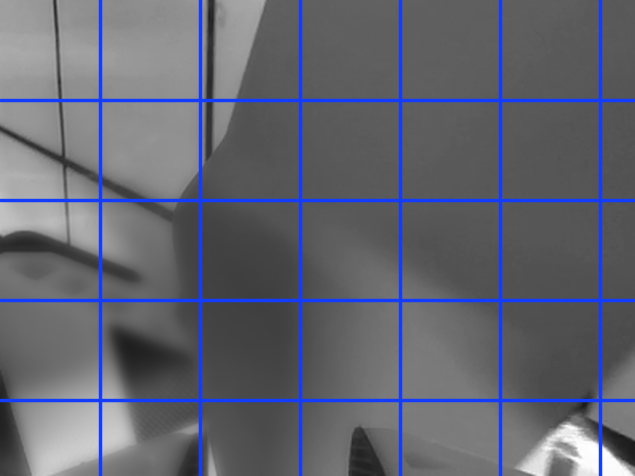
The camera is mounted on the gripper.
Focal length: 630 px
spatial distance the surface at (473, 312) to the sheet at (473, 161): 1 inch
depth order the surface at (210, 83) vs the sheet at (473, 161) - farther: the surface at (210, 83)
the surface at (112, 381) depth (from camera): 5 inches
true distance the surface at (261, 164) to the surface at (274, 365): 2 inches
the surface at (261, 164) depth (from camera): 6 inches
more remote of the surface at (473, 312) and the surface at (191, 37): the surface at (191, 37)
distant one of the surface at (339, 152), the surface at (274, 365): the surface at (274, 365)
